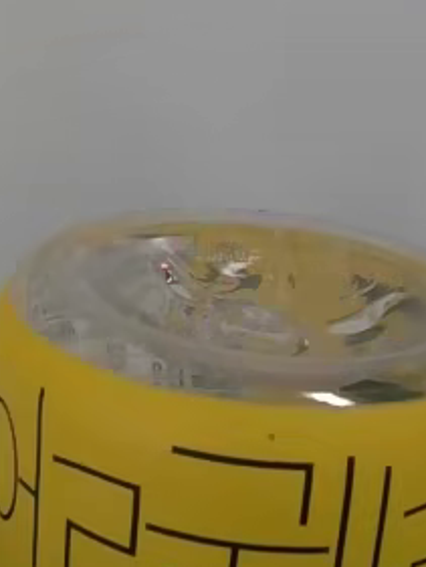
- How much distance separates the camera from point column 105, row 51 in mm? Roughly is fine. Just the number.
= 352
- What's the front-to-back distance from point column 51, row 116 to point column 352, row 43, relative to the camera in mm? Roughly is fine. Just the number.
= 99
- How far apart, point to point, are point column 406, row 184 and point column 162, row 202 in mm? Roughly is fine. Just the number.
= 203
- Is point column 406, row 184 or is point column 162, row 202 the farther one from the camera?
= point column 406, row 184
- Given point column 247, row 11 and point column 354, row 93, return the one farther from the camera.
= point column 354, row 93
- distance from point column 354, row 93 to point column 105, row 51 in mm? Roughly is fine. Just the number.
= 177
